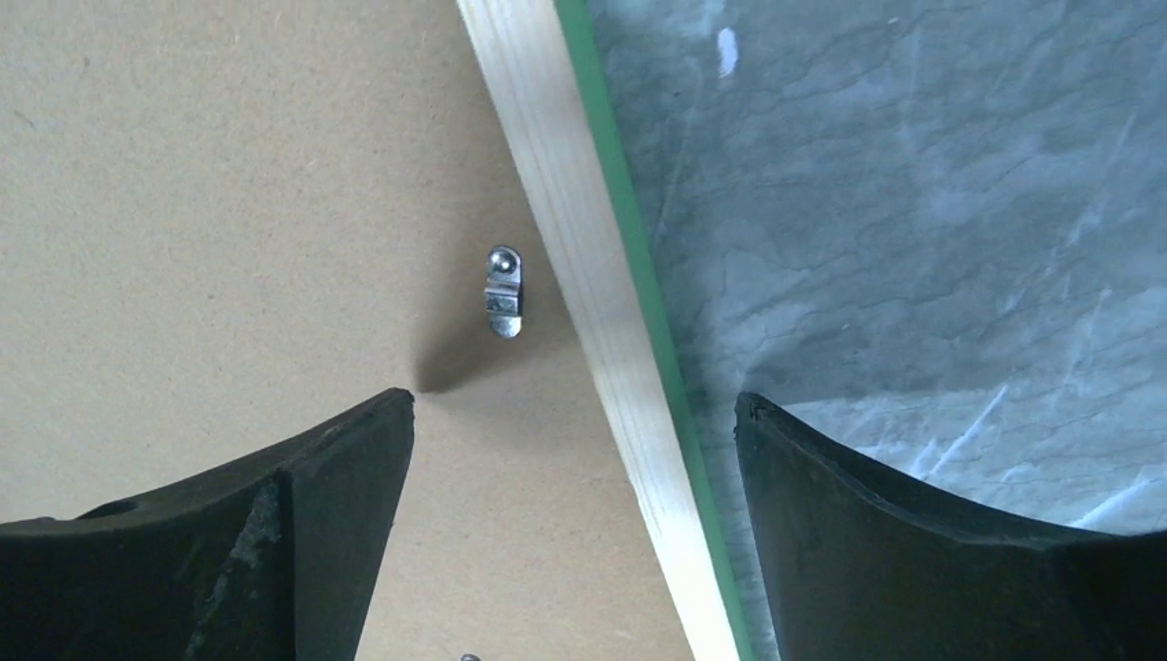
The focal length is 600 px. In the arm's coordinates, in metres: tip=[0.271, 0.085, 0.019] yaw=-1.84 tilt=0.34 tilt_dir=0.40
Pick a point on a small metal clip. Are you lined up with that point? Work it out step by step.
Small metal clip: at (504, 262)
Going straight down, the gripper lands at: (576, 390)
Gap right in the picture ≈ -0.017 m
Gap up in the picture ≈ 0.034 m
Picture right, in the arm's axes = (cos(yaw), sin(yaw)) = (cos(-1.84), sin(-1.84)) = (-0.266, -0.964)
Picture up, in the arm's axes = (-sin(yaw), cos(yaw)) = (0.964, -0.266)
Move = gap right × picture right + gap up × picture up = -0.017 × (-0.266, -0.964) + 0.034 × (0.964, -0.266) = (0.037, 0.007) m
Target = tip + move = (0.271, 0.085) + (0.037, 0.007) = (0.308, 0.092) m
Length of the move = √(0.037² + 0.007²) = 0.038 m
Lined up (within 0.02 m)? 0.038 ≥ 0.02, so no
